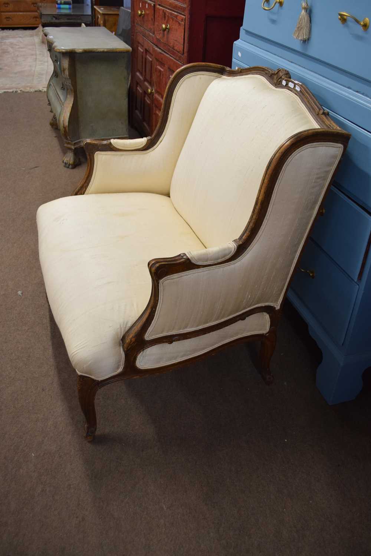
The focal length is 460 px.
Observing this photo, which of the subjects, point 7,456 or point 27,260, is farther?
point 27,260

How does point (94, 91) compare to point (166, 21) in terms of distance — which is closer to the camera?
point (166, 21)

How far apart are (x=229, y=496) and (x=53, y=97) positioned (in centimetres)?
316

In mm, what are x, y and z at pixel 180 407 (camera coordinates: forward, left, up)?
(1562, 18, -437)

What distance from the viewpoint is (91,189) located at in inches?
71.2

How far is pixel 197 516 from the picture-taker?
1263 millimetres

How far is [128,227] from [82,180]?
1.17 feet

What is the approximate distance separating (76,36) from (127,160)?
2016 mm

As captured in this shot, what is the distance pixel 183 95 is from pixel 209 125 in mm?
237

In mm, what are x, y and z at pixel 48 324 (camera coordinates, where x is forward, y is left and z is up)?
(1864, 555, -189)

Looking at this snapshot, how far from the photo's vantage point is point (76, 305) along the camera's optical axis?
1.28 m

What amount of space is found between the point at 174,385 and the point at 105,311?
52 cm

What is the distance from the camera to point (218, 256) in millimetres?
1199

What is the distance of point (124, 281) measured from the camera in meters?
1.32

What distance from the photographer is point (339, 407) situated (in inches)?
63.1

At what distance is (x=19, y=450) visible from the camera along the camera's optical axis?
1.39m

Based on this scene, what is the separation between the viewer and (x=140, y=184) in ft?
6.03

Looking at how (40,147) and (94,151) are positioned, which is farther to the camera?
(40,147)

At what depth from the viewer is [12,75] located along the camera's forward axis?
16.6ft

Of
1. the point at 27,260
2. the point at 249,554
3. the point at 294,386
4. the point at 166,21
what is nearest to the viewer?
the point at 249,554

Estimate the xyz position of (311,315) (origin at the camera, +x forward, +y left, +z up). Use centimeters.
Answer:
(165, -45, -14)

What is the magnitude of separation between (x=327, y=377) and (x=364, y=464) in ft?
0.96

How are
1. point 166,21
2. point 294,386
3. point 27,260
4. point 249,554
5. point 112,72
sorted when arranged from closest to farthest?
point 249,554 < point 294,386 < point 27,260 < point 166,21 < point 112,72
